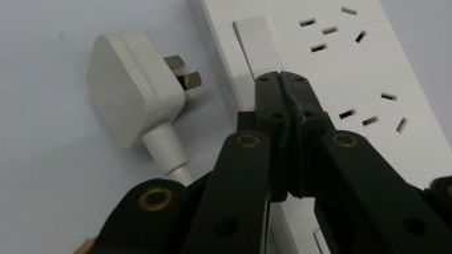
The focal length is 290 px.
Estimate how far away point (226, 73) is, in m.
0.12
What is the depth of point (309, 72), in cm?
12.2
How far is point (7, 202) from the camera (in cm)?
10.7
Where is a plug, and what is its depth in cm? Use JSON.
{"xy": [136, 89], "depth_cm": 9.1}
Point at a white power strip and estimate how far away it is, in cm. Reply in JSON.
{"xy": [289, 15], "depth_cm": 12.7}
